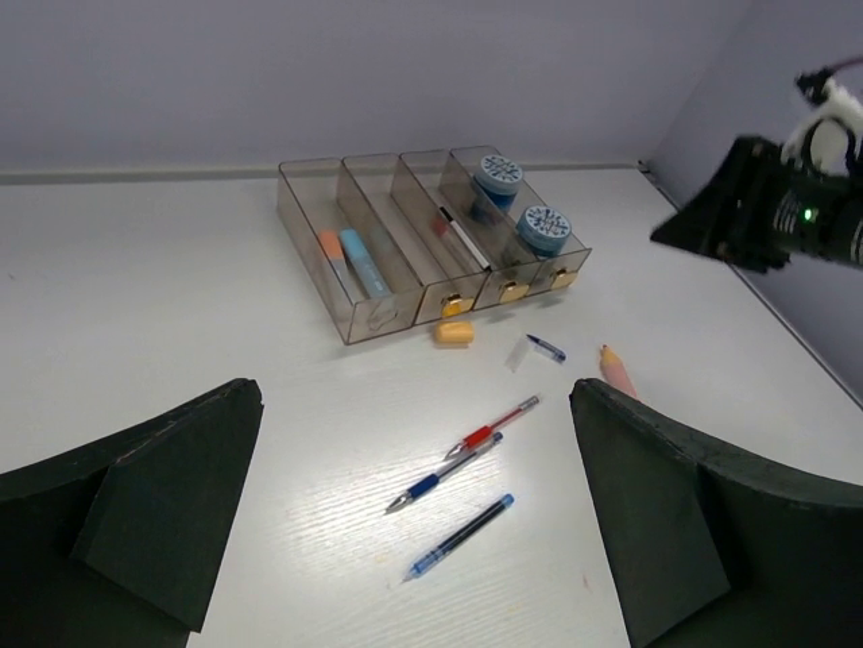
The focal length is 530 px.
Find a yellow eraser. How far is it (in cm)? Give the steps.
Position in the image: (448, 331)
Opposite edges: (434, 332), (473, 332)
Size in the image = 473 − 434 = 39 px
True size ≈ 4.3 cm
Depth = focal length × true size / size in the image = 530 × 4.3 / 39 = 58.4 cm
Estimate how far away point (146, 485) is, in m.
0.093
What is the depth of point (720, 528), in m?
0.074
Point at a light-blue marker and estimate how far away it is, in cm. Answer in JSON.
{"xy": [372, 282], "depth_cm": 57.6}
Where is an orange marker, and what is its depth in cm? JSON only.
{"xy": [612, 367], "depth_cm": 60.0}
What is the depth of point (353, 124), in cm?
69.7
